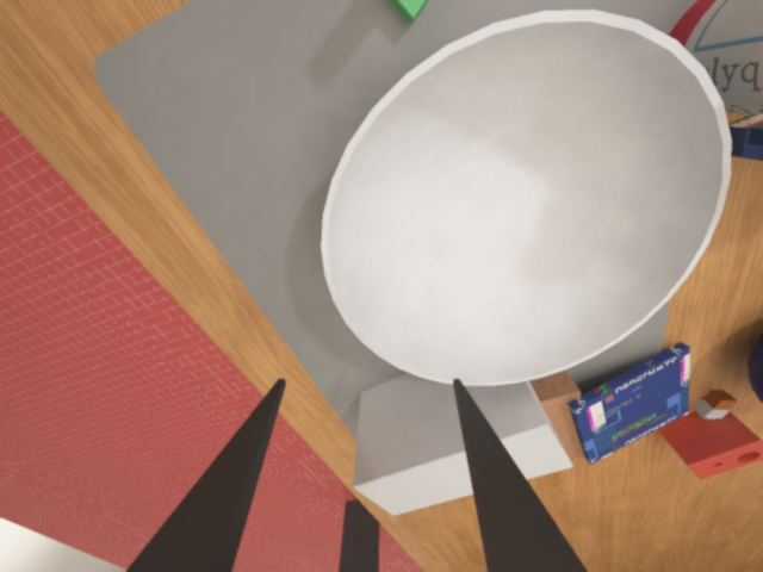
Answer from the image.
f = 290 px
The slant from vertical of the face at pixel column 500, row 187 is 90°.
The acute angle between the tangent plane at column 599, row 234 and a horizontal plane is 44°.
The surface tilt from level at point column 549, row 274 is 37°.
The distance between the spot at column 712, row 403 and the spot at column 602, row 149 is 12.3 in.
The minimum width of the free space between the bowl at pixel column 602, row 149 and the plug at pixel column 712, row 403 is 8.9 in.
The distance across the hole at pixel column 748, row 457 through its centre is 0.7 in.
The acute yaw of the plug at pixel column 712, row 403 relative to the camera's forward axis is 2°.
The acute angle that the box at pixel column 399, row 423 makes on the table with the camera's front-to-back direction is 55°.
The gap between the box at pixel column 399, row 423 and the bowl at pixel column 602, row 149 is 0.5 in.
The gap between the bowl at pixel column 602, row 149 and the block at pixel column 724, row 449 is 9.7 in.
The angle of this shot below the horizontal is 58°.
